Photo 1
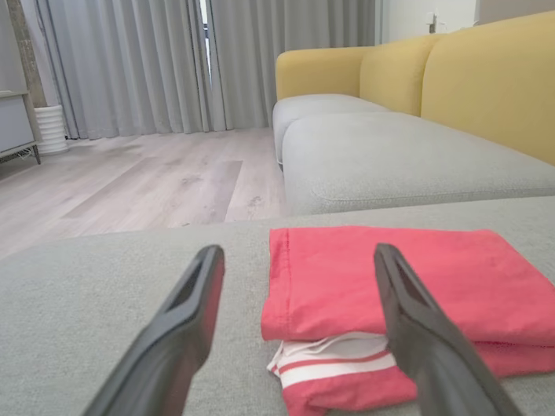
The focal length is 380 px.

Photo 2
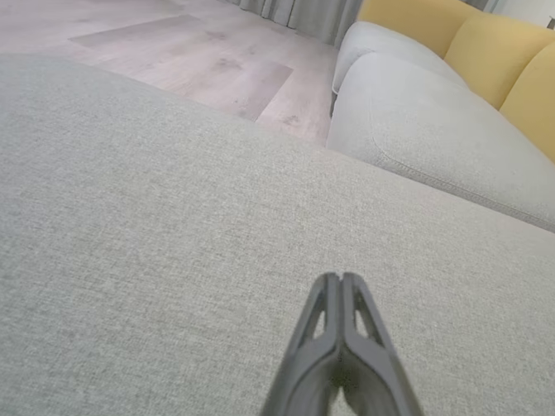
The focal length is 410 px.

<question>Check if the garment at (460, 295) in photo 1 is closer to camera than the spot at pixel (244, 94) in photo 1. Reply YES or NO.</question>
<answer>YES.</answer>
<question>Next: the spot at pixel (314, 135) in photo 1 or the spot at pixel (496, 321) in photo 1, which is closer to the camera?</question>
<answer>The spot at pixel (496, 321) in photo 1.</answer>
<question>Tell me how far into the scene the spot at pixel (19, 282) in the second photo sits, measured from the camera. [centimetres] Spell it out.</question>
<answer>Nineteen centimetres.</answer>
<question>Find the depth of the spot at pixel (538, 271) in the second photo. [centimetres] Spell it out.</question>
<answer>Thirty-three centimetres.</answer>
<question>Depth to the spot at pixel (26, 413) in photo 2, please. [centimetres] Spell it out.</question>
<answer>Fifteen centimetres.</answer>
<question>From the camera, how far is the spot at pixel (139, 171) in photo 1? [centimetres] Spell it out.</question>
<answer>Two hundred thirty-three centimetres.</answer>
